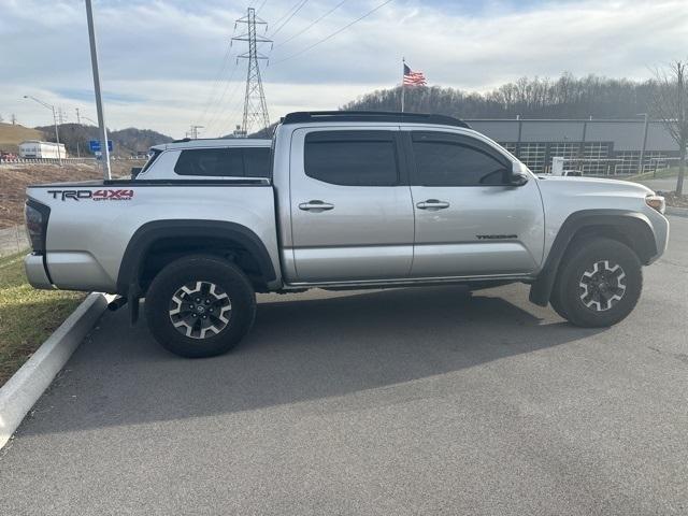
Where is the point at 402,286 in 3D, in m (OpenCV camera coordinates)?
(0.58, 0.28, 5.06)

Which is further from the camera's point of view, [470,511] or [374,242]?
[374,242]

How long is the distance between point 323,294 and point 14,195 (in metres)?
22.6

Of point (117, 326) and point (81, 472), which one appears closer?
point (81, 472)

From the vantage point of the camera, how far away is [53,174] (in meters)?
37.8

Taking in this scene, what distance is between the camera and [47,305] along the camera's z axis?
5.84 meters

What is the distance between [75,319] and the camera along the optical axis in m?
5.17

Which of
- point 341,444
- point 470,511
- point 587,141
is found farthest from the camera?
point 587,141

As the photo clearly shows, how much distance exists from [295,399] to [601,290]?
11.2 feet

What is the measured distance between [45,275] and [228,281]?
5.15 feet

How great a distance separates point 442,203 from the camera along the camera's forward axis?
15.8ft

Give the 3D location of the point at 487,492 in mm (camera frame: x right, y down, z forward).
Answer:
(768, 1257, 2729)

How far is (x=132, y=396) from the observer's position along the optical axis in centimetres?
394

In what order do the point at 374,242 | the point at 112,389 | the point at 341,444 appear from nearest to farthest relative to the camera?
the point at 341,444 → the point at 112,389 → the point at 374,242

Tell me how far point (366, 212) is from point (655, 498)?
2.98m

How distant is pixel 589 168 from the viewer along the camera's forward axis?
50062 millimetres

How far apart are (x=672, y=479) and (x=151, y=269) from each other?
429cm

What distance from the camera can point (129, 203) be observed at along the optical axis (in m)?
4.38

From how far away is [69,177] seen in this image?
1502 inches

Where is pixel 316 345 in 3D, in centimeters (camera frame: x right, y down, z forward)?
(-27, 86, 498)

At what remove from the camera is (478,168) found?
16.5ft

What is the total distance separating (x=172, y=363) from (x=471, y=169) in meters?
3.36

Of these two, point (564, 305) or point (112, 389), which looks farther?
point (564, 305)
